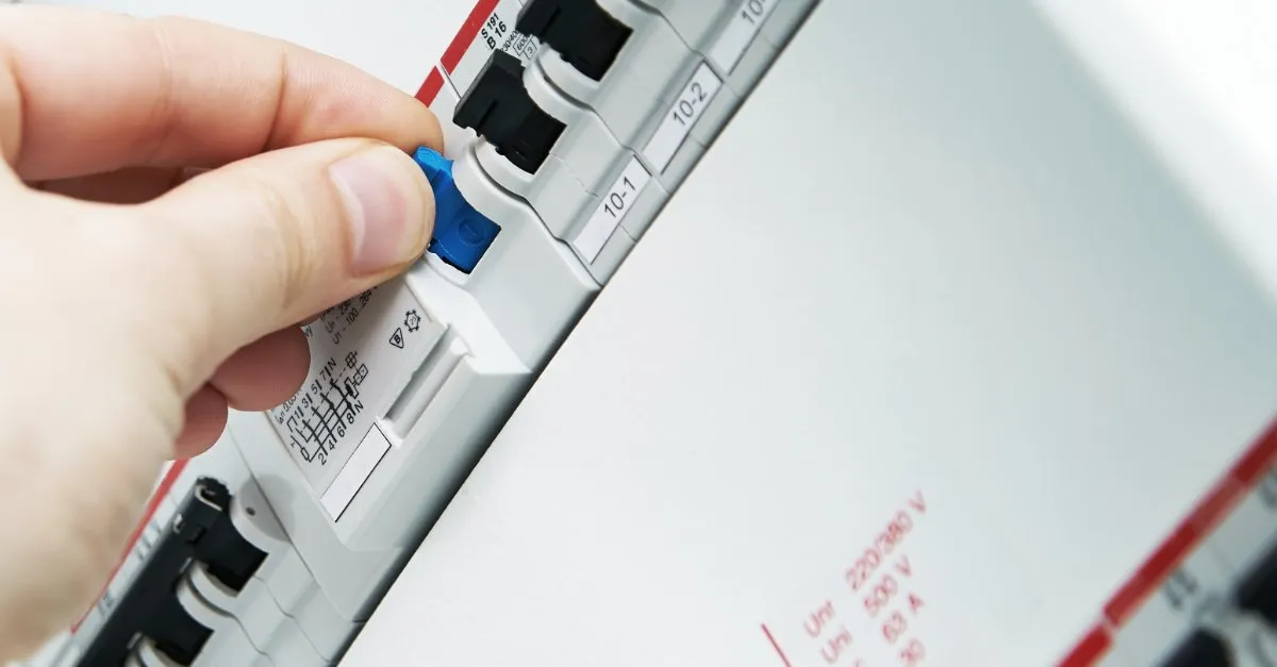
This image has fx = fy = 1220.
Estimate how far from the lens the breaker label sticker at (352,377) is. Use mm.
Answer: 192
